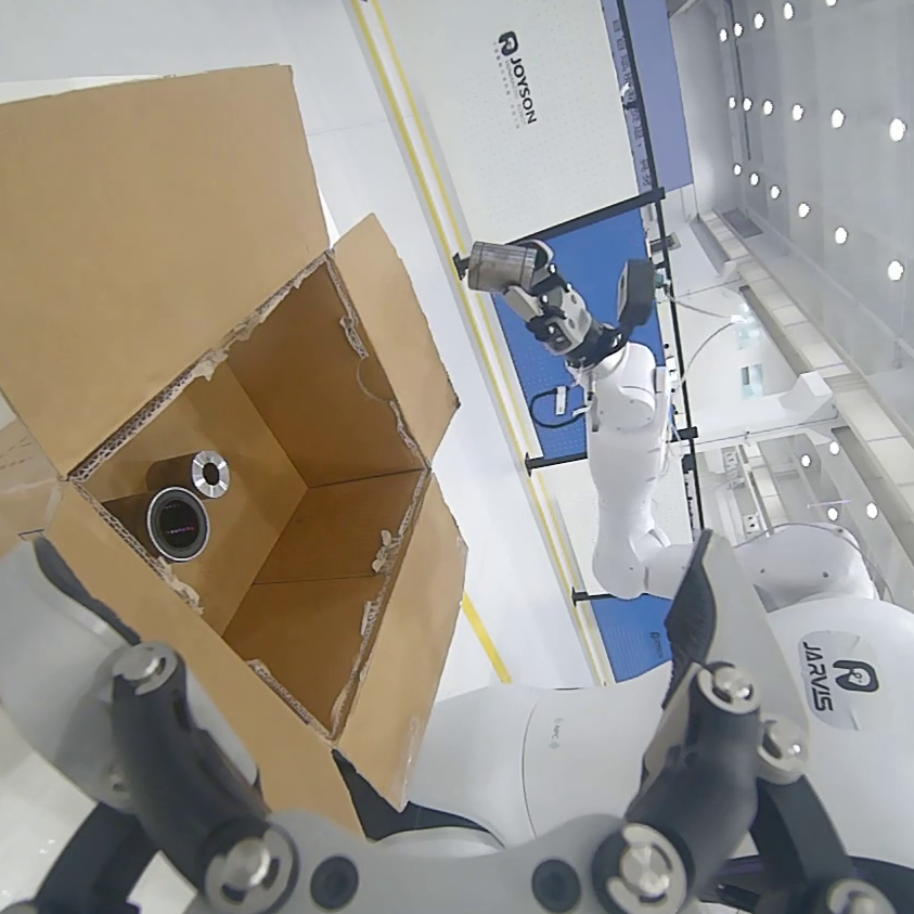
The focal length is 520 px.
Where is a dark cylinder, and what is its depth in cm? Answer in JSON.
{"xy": [178, 523], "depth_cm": 36.0}
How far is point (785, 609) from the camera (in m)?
0.523
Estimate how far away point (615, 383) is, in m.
0.663
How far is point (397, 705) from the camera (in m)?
0.413
